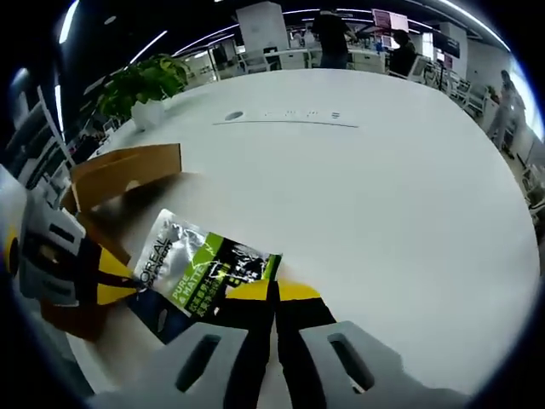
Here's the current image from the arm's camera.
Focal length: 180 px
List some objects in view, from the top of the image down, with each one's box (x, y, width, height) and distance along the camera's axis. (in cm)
- white office chair: [308, 49, 14, 19], 204.9 cm
- white office chair: [241, 51, 31, 23], 241.4 cm

